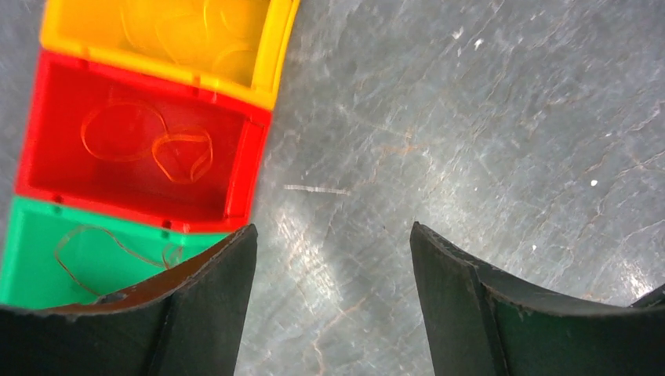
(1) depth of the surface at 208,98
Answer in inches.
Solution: The surface at 208,98 has a depth from the camera of 10.7 inches.
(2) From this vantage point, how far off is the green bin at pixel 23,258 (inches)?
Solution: Looking through the camera, the green bin at pixel 23,258 is about 11.1 inches away.
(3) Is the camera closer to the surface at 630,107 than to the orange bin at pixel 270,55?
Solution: no
